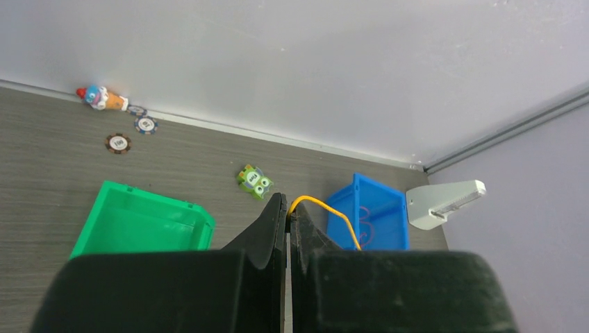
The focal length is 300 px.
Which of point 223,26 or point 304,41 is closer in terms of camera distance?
point 223,26

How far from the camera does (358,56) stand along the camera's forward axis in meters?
0.534

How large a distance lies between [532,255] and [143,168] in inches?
36.98

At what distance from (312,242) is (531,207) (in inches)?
36.66

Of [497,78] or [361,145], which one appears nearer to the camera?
[497,78]

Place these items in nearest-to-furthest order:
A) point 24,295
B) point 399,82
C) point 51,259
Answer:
point 24,295 → point 51,259 → point 399,82

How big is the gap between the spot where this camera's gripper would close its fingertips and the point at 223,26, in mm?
390

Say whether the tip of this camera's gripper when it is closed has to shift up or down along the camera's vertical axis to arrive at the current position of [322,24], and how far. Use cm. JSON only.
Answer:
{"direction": "up", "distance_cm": 24.0}

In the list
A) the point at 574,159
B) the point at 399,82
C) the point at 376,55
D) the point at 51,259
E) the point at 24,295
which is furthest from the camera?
the point at 574,159

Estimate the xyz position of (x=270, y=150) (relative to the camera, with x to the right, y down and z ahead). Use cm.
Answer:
(-5.6, -3.8, 69.9)

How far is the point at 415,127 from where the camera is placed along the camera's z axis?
2.563 ft

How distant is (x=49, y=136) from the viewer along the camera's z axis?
47.7 centimetres

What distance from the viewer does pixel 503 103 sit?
725 millimetres

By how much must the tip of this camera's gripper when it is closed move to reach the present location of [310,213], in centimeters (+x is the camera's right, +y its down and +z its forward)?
(3.9, 8.7, 53.4)

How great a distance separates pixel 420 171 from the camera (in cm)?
100.1

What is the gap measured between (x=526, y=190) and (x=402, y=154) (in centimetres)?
33.1

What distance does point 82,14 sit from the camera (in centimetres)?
40.5

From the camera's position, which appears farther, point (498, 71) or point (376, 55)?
point (498, 71)

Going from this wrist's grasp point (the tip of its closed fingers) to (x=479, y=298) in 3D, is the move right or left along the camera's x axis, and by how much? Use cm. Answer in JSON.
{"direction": "right", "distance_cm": 2.3}

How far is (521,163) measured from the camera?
2.664 ft

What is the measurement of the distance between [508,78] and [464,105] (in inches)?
3.99

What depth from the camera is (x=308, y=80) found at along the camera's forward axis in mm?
573

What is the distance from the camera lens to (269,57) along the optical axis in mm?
513

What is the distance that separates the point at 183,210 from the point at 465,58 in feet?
1.902

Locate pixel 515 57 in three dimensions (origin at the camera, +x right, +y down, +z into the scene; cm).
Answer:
(43.3, -21.4, 58.1)

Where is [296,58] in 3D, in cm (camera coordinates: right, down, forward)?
(0.3, -18.9, 52.2)

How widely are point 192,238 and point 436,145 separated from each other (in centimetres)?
73.2
